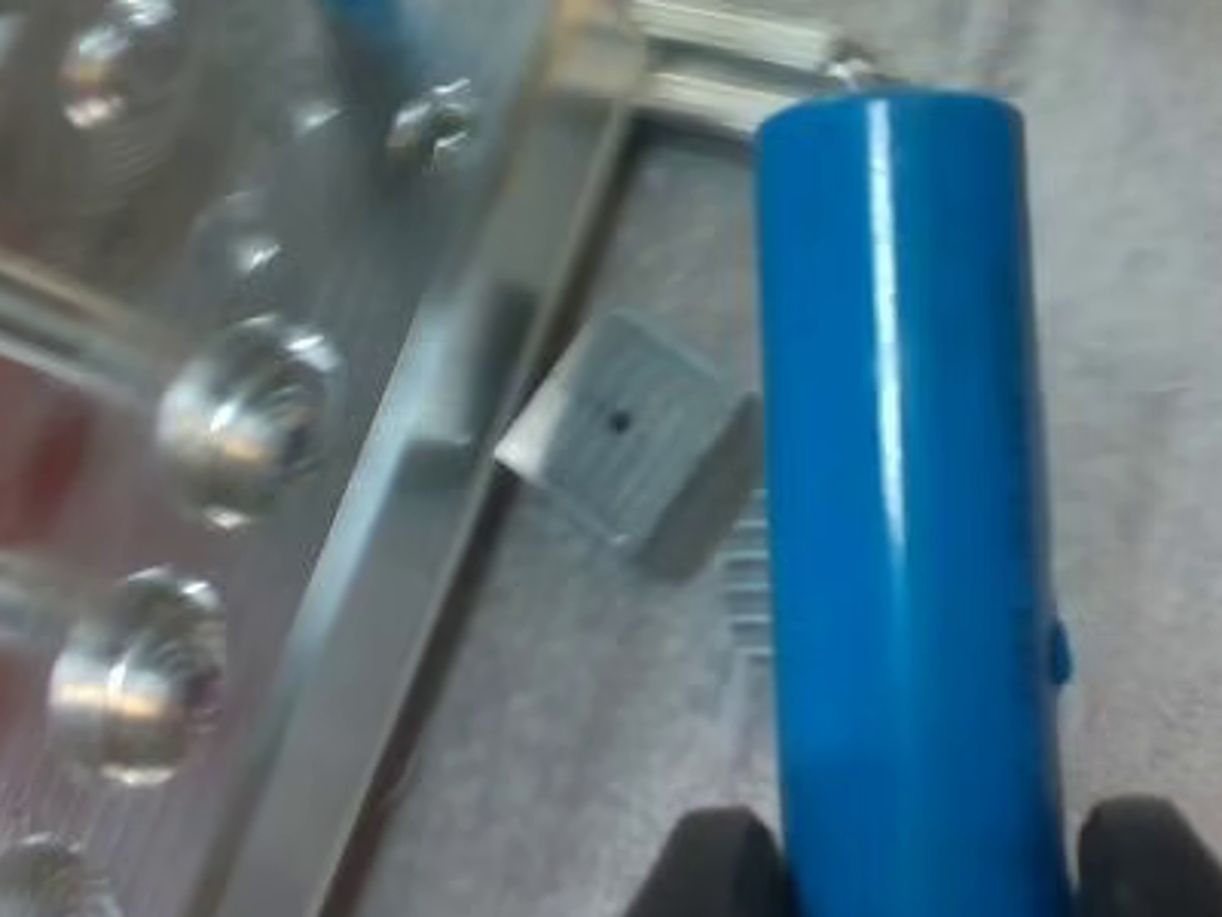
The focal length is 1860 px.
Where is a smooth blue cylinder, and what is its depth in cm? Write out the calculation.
Location: (918, 646)
Edges: (775, 592), (1047, 580)
Size in pixels = √((1047 − 775)² + (592 − 580)²) = 272 px
Physical size ≈ 1.5 cm
Distance = focal length × physical size / size in pixels = 1860 × 1.5 / 272 = 10.3 cm
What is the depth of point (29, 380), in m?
0.385
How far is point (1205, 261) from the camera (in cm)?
36.6
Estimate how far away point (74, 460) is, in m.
0.376
